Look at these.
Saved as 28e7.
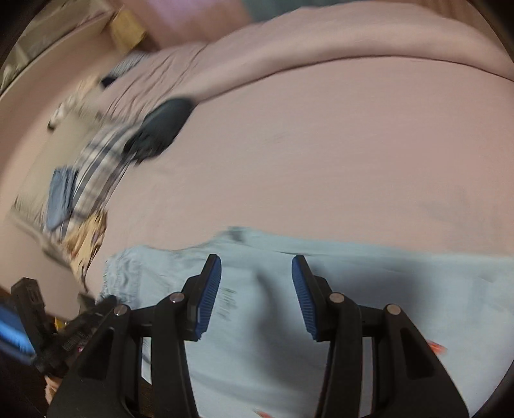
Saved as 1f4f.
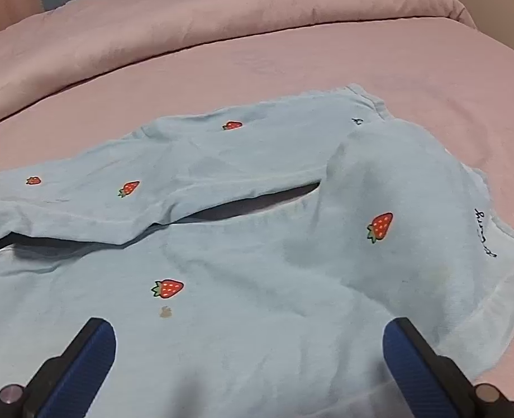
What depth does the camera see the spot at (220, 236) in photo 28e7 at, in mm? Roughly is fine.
Estimated at 241mm.
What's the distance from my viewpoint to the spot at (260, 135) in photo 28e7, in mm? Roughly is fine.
Roughly 329mm.
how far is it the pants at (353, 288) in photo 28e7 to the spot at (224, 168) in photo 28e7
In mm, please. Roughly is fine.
It's about 266mm.
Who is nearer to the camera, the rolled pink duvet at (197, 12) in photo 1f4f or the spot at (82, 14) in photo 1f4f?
Looks like the rolled pink duvet at (197, 12) in photo 1f4f.
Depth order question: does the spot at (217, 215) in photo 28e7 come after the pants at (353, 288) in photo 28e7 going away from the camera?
Yes.
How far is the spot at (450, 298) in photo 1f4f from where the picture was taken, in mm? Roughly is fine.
About 127mm from the camera.
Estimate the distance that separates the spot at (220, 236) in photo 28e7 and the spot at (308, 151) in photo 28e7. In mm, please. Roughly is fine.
They're about 163mm apart.
